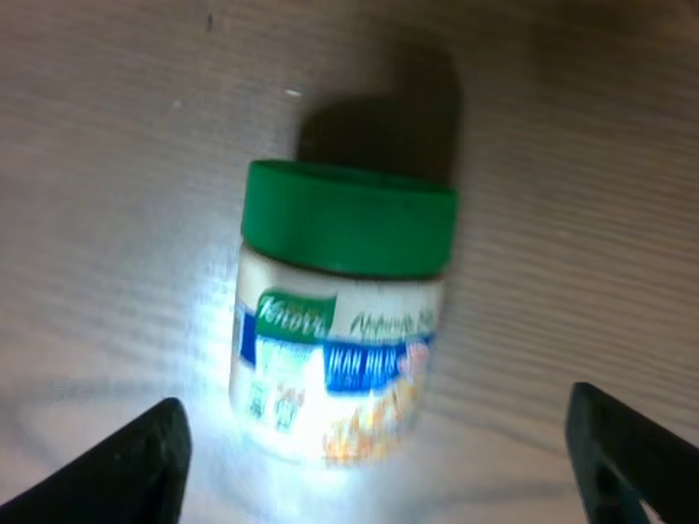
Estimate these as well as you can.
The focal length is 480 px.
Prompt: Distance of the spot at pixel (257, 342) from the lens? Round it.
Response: 13 centimetres

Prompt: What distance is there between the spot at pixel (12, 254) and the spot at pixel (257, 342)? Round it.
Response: 13 centimetres

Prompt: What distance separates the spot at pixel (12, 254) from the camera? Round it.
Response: 20 centimetres

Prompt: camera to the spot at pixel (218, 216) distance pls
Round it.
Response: 19 centimetres

